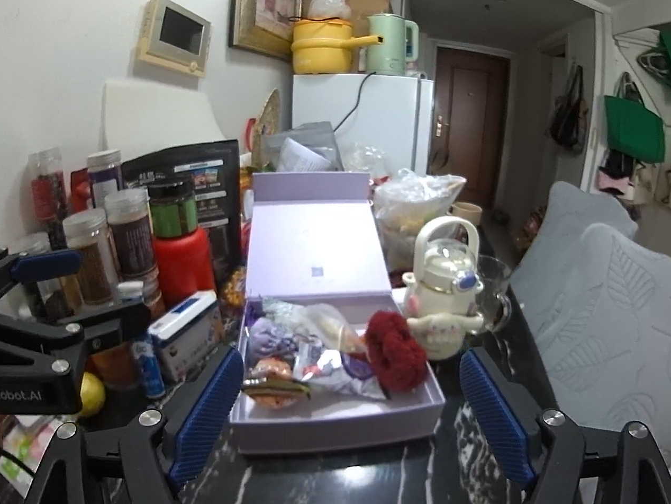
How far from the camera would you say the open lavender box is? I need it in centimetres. 29.1 centimetres, roughly.
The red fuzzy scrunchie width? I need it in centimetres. Just about 6.4 centimetres.
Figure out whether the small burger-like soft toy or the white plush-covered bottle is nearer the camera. The small burger-like soft toy is closer.
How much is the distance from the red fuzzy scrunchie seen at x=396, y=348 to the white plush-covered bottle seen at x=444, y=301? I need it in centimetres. The distance is about 9.0 centimetres.
